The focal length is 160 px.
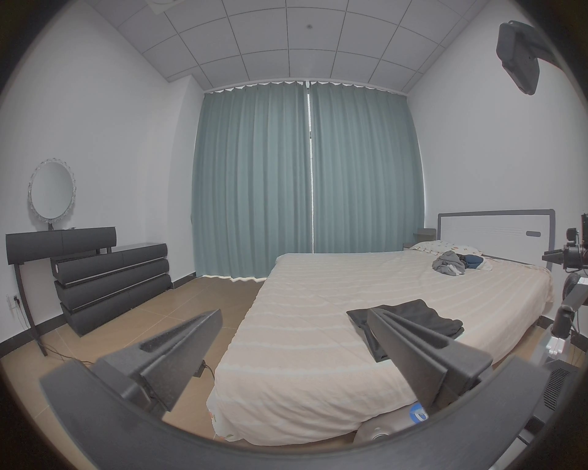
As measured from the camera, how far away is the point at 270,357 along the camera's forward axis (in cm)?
31.6

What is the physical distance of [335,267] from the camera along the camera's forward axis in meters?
1.12

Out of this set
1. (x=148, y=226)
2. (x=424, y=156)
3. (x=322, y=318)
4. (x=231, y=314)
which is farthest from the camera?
(x=424, y=156)

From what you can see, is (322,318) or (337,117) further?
(337,117)

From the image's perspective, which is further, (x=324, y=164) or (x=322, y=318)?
(x=324, y=164)

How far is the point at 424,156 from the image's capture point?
67.89 inches

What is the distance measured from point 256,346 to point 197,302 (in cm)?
136.9

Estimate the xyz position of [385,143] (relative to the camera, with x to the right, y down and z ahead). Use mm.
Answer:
(1295, -1291, 1829)

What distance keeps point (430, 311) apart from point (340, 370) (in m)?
0.40

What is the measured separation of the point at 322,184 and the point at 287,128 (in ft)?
2.99

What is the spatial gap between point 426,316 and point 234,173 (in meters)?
2.24

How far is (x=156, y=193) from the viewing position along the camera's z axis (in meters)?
1.51

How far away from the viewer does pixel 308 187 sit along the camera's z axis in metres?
1.91

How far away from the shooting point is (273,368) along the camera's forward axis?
11.28 inches

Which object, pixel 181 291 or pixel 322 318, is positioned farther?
pixel 181 291

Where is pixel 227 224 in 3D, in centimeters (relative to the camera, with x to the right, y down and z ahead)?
(-85.6, -14.7, 198.8)

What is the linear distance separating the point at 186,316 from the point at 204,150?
2106 millimetres

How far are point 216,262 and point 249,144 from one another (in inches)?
65.03

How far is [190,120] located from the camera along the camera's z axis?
1.70 meters

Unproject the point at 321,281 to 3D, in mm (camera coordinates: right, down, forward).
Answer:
(151, 248, 828)

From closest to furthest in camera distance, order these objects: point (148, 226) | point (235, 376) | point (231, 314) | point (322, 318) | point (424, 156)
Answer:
point (235, 376), point (322, 318), point (231, 314), point (148, 226), point (424, 156)

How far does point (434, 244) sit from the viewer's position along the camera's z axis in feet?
4.53
